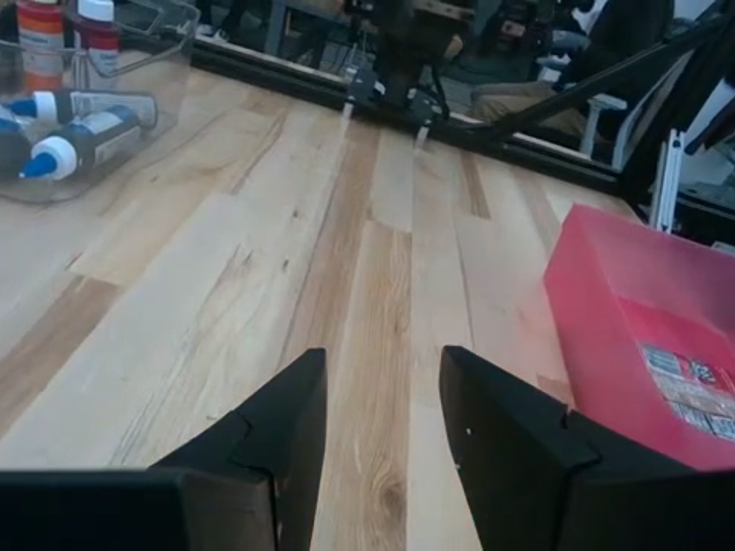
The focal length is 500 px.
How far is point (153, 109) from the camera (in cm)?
45.9
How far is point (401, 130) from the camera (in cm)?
69.4
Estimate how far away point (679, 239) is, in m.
0.426
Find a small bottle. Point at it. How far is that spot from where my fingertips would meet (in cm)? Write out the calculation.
Where the fingertips would meet: pixel (391, 367), depth ≈ 11.0 cm
Small bottle: pixel (91, 140), depth ≈ 36.3 cm
Forward = object depth - fingertip depth = 36.3 - 11.0 = 25.3 cm
Right of the fingertips ≈ -19.7 cm
Down from the fingertips ≈ -12.3 cm
Distance = √(forward² + right² + down²) = √(25.3² + (-19.7)² + (-12.3)²) = 34.3 cm
